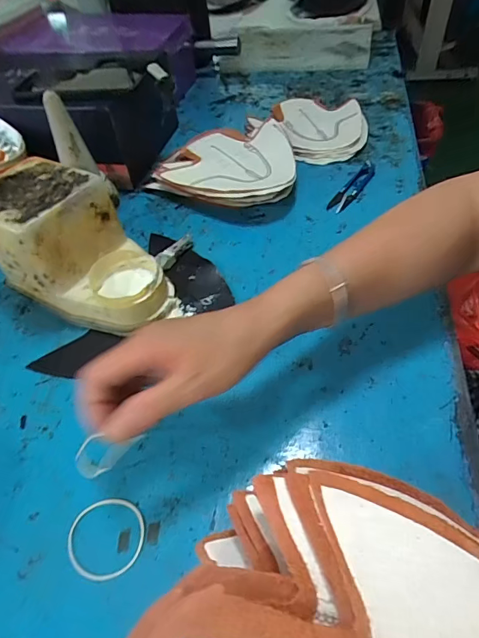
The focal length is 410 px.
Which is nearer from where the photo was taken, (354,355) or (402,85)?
(354,355)

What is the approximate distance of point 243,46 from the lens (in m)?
0.816

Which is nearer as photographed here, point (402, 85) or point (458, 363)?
point (458, 363)

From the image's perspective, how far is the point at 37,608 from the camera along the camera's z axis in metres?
0.263

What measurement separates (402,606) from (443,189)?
0.299 m

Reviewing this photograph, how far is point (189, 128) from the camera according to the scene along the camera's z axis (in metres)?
0.697

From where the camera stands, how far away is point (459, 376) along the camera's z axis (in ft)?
1.128

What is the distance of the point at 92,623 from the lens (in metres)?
0.255

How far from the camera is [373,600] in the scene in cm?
13.9

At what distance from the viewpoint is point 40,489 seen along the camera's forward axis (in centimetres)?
31.0

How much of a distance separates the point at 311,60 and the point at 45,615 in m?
0.994

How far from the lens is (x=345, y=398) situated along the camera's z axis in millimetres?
338

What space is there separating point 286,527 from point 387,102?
2.499ft

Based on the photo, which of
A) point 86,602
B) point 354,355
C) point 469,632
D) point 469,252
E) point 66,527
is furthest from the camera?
point 354,355

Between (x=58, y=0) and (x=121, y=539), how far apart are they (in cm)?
103.2

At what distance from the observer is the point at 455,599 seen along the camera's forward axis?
0.453 ft

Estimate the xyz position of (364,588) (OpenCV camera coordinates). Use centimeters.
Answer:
(4.4, 9.4, 14.2)

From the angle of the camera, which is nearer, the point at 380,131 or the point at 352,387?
the point at 352,387

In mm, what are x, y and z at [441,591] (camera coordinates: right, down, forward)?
(69, 94, 139)

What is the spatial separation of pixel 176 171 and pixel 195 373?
382mm

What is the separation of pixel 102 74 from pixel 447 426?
605 mm

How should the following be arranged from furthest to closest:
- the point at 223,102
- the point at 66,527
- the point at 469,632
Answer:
the point at 223,102 > the point at 66,527 > the point at 469,632

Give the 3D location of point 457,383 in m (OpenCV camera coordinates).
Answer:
(0.182, 0.054, 0.339)
